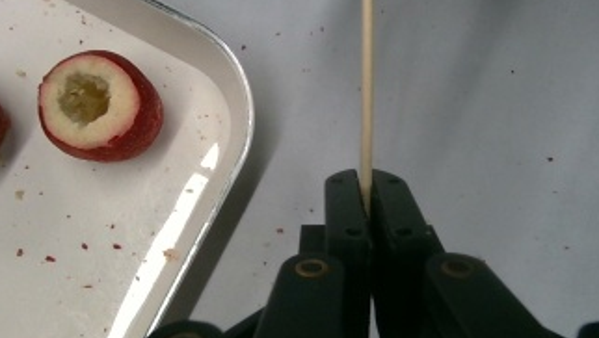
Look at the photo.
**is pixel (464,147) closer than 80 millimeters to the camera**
No

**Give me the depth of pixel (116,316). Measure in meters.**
The depth is 0.123 meters.

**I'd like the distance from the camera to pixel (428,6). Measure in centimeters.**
It's 13.6 centimeters away.

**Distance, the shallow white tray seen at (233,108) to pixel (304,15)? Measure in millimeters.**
The distance is about 40 millimeters.

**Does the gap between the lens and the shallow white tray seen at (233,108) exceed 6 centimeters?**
Yes

